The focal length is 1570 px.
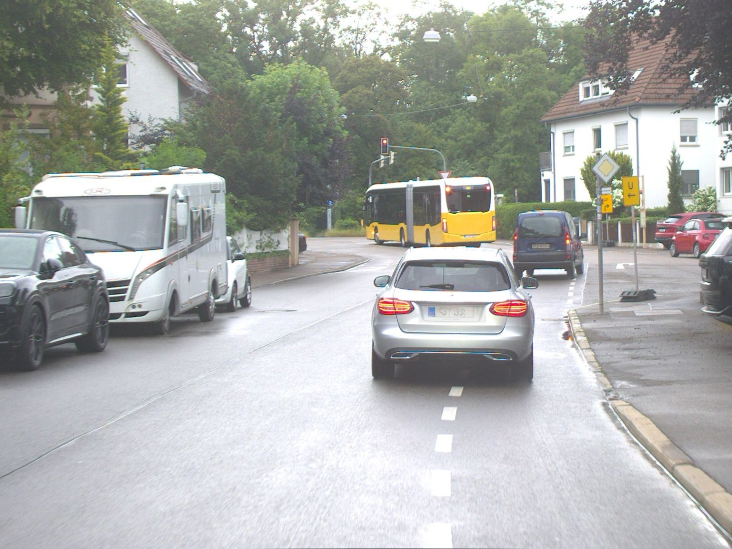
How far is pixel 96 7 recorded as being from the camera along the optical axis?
44557 millimetres

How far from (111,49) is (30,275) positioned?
89.2 ft

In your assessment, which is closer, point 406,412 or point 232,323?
point 406,412

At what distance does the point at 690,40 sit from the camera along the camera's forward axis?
73.1 ft

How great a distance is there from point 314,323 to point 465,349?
10.7 meters

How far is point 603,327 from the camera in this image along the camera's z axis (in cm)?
2495

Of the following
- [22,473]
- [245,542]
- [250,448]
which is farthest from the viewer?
[250,448]

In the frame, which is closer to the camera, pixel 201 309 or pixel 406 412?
pixel 406 412

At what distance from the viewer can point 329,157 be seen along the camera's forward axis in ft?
187

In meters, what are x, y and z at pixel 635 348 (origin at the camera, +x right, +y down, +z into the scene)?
(3.70, 1.01, 21.51)

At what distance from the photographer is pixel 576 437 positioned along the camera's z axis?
1263 centimetres

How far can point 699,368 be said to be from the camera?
18.0m

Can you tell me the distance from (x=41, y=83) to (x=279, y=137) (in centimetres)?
1073

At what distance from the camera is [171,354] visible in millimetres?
20409

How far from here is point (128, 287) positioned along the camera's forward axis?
23870 mm

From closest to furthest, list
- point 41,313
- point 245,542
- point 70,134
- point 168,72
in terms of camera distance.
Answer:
1. point 245,542
2. point 41,313
3. point 70,134
4. point 168,72

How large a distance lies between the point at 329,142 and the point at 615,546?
49.8 m

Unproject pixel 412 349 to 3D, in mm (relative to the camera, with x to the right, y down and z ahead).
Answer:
(474, 755, 15943)

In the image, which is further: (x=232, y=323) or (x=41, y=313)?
(x=232, y=323)

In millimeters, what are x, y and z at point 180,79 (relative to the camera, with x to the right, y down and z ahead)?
(-7368, -7718, 62469)

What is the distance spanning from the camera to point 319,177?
57.2 metres

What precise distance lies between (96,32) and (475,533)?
3690 centimetres

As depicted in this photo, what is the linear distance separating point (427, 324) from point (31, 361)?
4846mm
